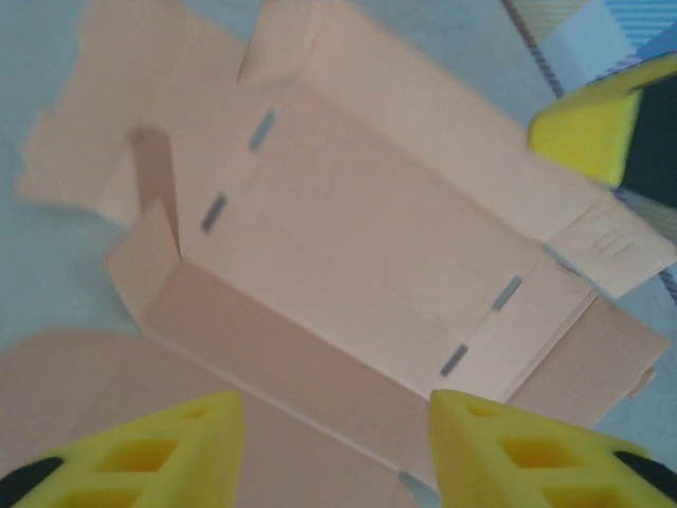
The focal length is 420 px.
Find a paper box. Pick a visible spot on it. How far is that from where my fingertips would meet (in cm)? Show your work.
Where the fingertips would meet: at (336, 412), depth ≈ 9.3 cm
Paper box: at (342, 221), depth ≈ 20.4 cm
Forward = object depth - fingertip depth = 20.4 - 9.3 = 11.1 cm
Right of the fingertips ≈ 0.4 cm
Down from the fingertips ≈ -5.2 cm
Distance = sqrt(forward^2 + right^2 + down^2) = sqrt(11.1^2 + 0.4^2 + (-5.2)^2) = 12.3 cm
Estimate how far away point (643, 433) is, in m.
0.353
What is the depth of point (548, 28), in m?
0.578
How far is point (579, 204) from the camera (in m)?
0.184
